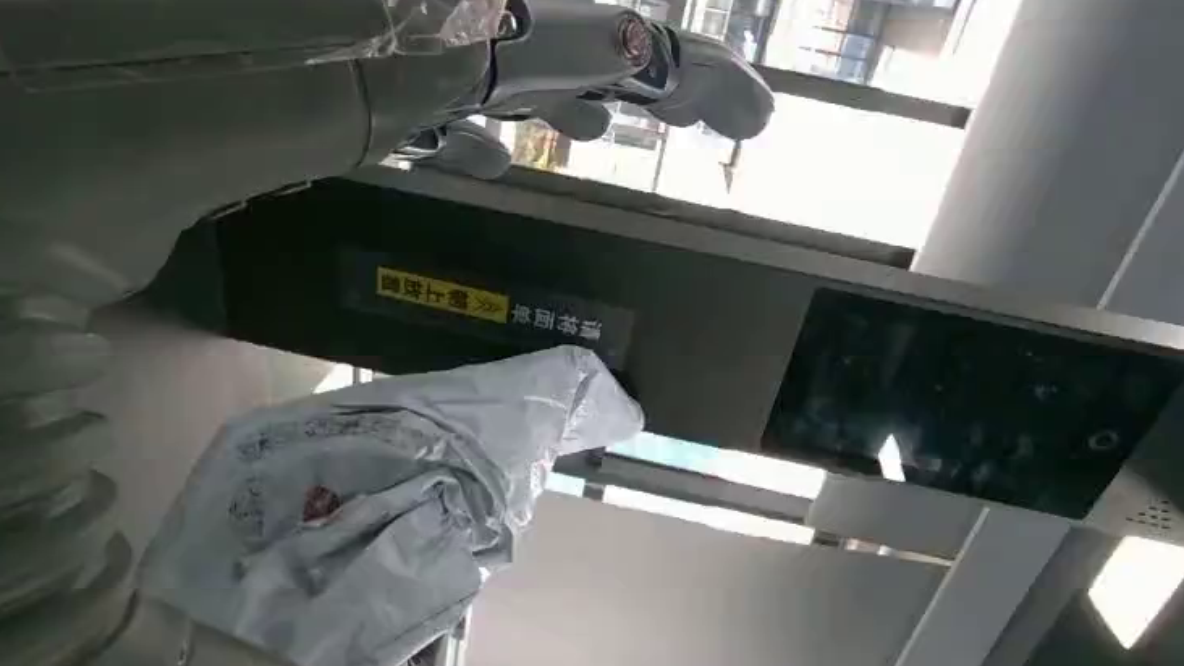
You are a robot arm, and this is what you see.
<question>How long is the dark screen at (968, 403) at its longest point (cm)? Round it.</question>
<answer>Around 23 centimeters, longest side.</answer>
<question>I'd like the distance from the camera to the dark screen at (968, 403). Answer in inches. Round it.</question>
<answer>18 inches, roughly.</answer>
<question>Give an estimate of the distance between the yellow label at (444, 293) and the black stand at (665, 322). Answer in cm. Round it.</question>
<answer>Somewhere around 15 centimeters.</answer>
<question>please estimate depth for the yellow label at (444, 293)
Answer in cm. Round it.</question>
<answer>The camera is 48 centimeters from the yellow label at (444, 293).</answer>
